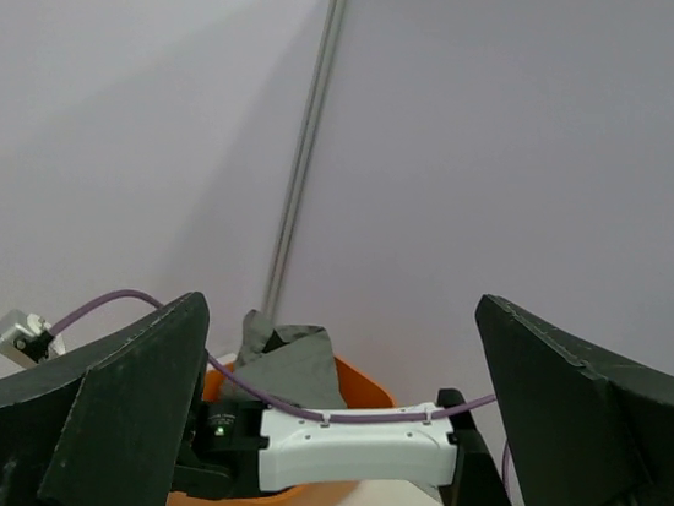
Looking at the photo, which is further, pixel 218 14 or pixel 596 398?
pixel 218 14

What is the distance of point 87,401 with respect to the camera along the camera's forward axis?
79mm

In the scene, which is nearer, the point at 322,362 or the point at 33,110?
the point at 33,110

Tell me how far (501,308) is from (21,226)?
0.740m

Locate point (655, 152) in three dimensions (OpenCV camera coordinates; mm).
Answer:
(477, -151, 692)

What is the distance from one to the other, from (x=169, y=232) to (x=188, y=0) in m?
0.392

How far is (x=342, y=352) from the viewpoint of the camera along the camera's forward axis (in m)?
1.103

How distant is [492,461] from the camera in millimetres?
412

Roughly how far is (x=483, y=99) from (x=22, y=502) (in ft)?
2.882

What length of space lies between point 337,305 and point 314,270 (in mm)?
100

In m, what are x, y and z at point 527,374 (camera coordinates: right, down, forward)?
(0.044, 0.028, 0.108)

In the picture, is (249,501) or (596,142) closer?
(249,501)

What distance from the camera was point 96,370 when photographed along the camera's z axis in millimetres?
88

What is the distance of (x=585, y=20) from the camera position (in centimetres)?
72.1

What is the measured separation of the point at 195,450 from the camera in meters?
0.409

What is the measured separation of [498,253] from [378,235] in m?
0.255

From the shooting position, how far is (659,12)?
26.16 inches

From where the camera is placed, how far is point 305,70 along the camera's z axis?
0.999 meters

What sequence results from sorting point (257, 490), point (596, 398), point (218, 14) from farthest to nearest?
point (218, 14), point (257, 490), point (596, 398)

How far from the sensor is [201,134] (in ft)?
2.813

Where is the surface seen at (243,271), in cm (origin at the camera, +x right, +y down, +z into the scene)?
(-21.3, 4.2, 109.8)

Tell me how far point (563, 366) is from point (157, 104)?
79.9 centimetres

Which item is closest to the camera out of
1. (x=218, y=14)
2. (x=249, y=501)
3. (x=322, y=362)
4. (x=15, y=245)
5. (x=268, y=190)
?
(x=249, y=501)
